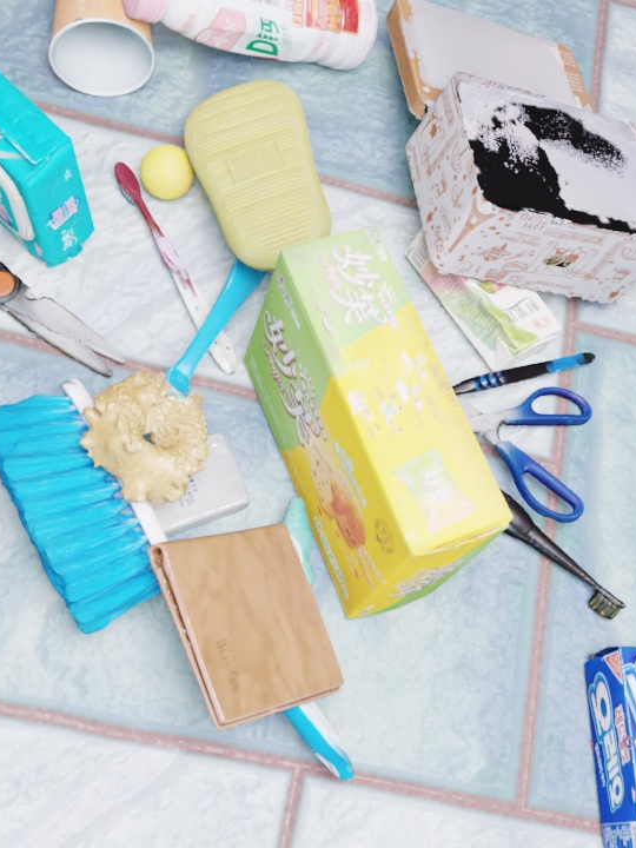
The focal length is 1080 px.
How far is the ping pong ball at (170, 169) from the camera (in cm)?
80.8
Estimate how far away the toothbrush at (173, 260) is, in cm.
79.5
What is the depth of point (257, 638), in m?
0.64
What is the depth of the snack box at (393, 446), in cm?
69.6
